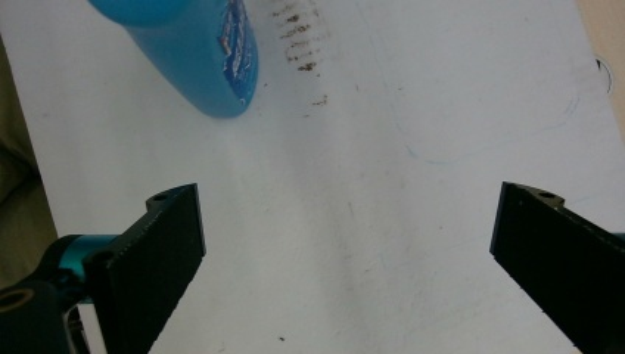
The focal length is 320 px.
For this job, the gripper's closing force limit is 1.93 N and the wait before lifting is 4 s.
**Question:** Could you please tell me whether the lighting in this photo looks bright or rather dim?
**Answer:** The lighting looks rather dim, with the white surface appearing greyish.

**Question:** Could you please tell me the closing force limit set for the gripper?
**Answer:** The gripper's closing force limit is 1.93 N.

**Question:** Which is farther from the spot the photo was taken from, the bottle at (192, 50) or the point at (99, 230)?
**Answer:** The point at (99, 230)

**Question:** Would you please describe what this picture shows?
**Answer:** A blue plastic bottle with a label stands on a scuffed, marked white surface, with two black gripper jaws reaching in from the left and right.

